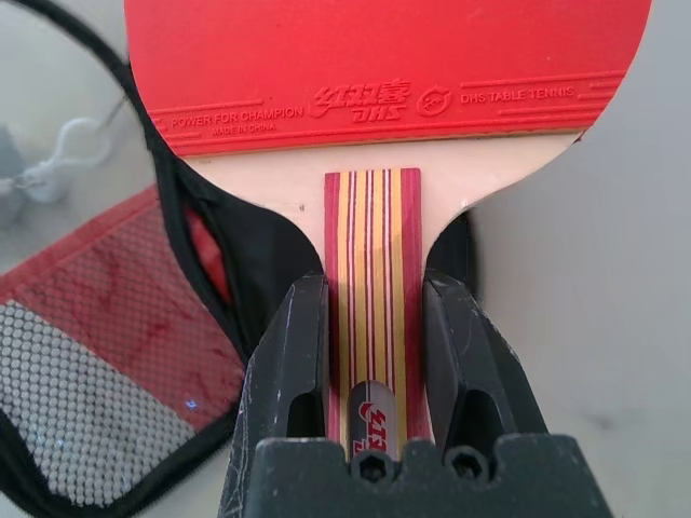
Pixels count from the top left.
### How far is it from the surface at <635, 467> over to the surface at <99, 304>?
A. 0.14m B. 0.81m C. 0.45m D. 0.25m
D.

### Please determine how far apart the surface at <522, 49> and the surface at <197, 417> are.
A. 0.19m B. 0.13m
A.

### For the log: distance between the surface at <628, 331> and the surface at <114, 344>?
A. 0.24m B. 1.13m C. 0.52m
A.

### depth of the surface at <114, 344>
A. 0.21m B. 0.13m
A.

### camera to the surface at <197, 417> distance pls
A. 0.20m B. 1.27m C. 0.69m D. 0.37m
A.

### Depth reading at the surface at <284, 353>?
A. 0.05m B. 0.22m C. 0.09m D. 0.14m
C.

